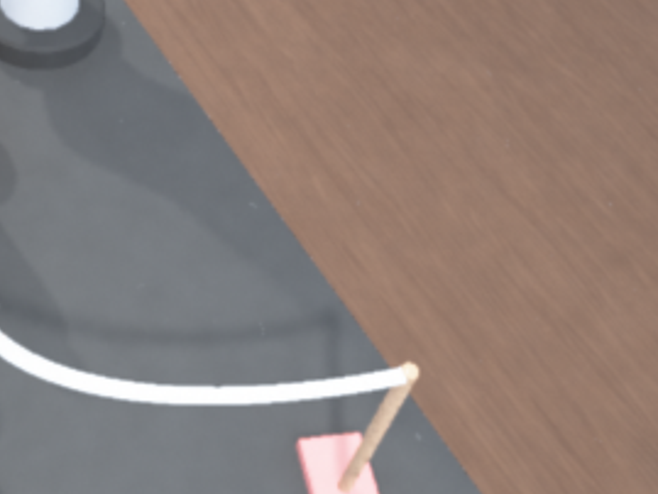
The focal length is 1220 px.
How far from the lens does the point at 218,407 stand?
108.1cm

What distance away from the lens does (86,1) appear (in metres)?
1.285

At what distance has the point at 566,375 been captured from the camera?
2.180 m

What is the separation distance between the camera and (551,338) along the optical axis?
221.8 cm

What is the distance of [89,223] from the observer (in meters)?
1.160
